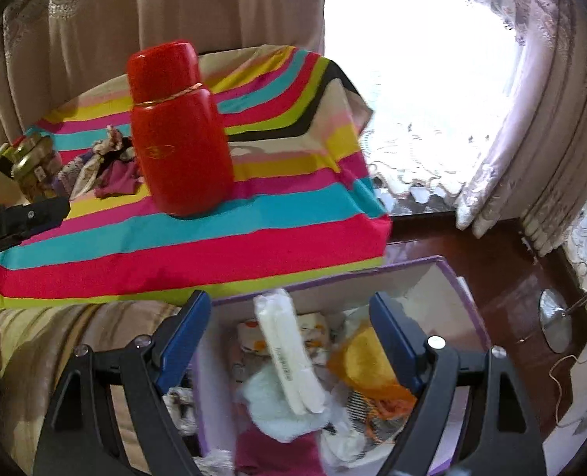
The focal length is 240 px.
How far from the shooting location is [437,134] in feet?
2.566

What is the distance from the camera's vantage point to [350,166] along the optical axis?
1.142ft

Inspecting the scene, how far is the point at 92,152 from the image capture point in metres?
0.356

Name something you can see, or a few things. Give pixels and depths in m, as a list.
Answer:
- purple box (458, 289): 0.241 m
- table (287, 233): 0.298 m
- white packet (287, 354): 0.201 m
- bagged sponge (365, 359): 0.242 m

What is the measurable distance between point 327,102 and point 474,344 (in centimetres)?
41.4

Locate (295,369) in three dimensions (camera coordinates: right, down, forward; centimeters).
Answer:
(0.2, 12.2, 20.1)

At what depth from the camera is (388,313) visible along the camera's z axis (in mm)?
93

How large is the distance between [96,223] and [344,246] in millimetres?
395

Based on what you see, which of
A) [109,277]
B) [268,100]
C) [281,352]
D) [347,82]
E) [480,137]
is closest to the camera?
[281,352]

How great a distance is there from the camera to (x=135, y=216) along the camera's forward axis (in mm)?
313

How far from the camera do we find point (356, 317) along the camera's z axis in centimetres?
31.3

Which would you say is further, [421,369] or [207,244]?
[207,244]

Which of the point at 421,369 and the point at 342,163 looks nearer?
the point at 421,369

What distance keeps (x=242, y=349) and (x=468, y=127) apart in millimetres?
1127

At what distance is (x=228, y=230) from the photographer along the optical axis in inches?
11.81

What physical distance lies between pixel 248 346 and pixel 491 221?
1.175 metres

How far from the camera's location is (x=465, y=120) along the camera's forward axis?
726 mm

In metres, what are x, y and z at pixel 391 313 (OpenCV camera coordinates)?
(0.041, 0.032, 0.092)
